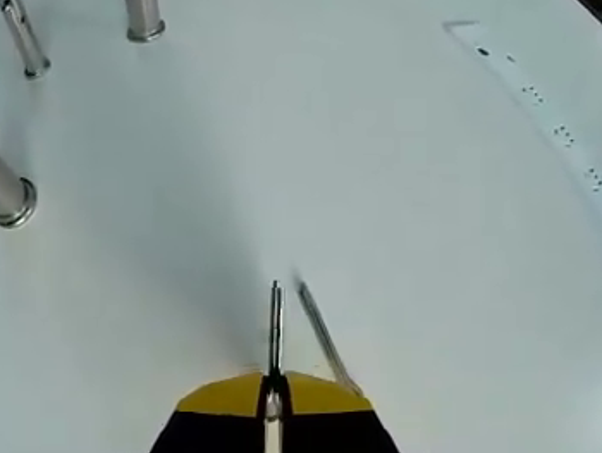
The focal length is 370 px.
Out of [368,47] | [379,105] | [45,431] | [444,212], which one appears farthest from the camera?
[368,47]

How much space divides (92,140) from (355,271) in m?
0.141

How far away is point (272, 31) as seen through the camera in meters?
0.212

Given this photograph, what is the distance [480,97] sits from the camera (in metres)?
0.225

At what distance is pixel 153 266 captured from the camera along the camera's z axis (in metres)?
0.138

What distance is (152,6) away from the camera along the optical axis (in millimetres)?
173

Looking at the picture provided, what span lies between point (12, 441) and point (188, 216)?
12.8cm

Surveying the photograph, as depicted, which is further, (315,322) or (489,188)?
(489,188)

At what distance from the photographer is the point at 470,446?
0.130m

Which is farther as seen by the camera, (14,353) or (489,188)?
(489,188)

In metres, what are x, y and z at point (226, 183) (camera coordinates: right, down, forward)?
(-0.033, -0.019, 0.160)

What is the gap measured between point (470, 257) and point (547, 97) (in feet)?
0.673

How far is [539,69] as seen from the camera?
27.3 centimetres

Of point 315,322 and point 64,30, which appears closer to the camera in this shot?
point 315,322

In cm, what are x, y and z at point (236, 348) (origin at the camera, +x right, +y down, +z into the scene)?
(-2.4, 4.7, 13.2)

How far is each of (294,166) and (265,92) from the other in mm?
50

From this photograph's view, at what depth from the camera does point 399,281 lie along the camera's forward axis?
0.156 metres

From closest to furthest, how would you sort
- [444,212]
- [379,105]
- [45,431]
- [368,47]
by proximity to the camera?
1. [45,431]
2. [444,212]
3. [379,105]
4. [368,47]

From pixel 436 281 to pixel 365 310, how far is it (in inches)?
1.52

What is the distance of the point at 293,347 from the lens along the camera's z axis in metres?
0.136

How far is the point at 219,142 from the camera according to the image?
168 mm

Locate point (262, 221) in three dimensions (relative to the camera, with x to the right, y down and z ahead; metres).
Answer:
(-0.016, -0.002, 0.156)
